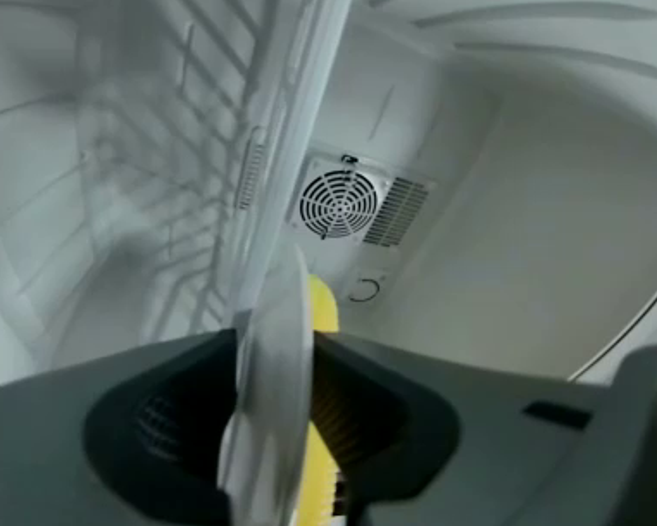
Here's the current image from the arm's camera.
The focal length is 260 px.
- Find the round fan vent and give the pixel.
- (337, 202)
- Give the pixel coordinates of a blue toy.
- Not in frame.
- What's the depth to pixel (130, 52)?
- Approximately 128 mm.
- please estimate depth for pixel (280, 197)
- Approximately 68 mm.
